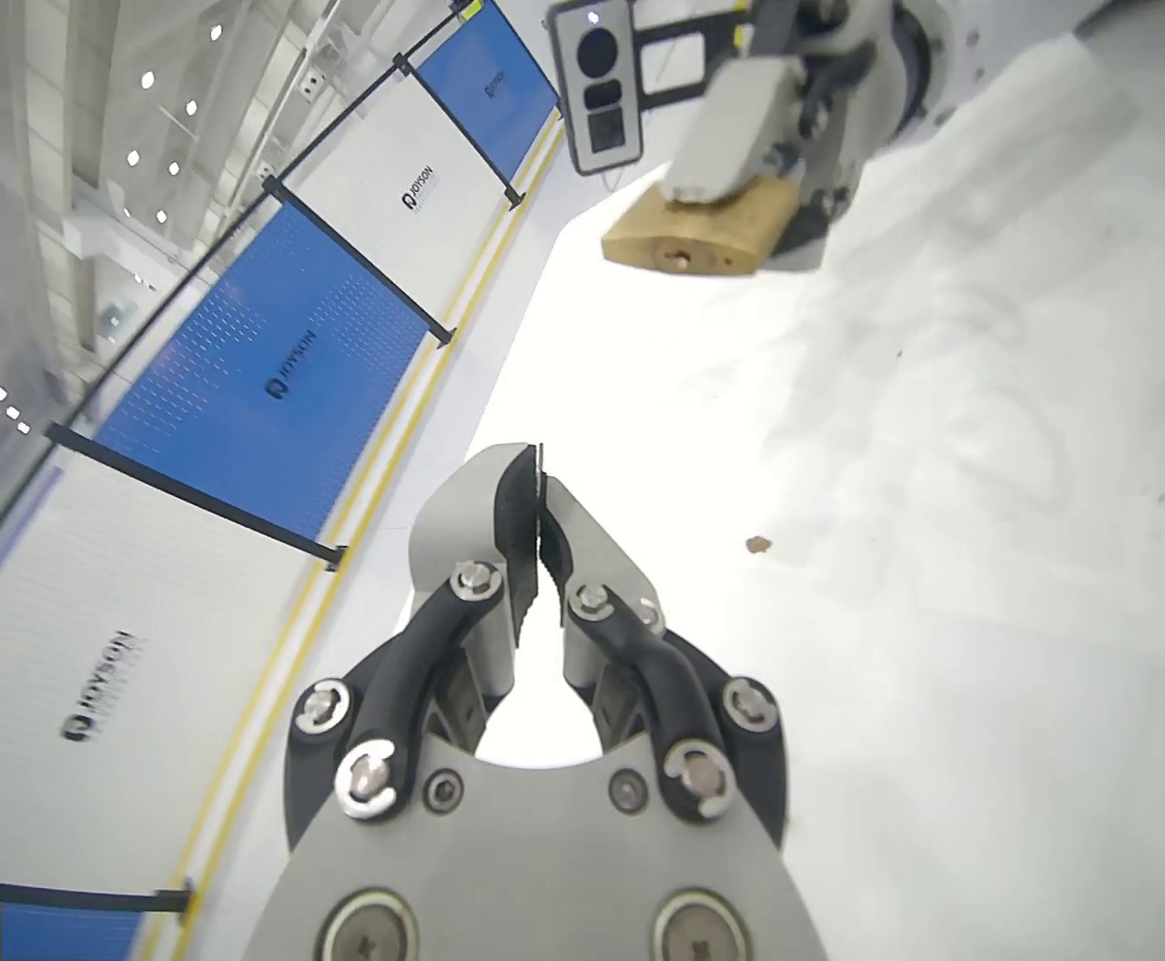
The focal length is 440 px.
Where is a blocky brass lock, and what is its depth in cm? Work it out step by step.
Pixel: (697, 239)
Edges: (610, 227), (784, 227)
Size in the image = 784 - 610 = 174 px
Actual size ~ 4.4 cm
Distance = focal length * actual size / size in the image = 440 * 4.4 / 174 = 11.1 cm
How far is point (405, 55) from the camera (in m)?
2.577
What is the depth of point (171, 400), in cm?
165.7
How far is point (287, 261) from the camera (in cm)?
200.7
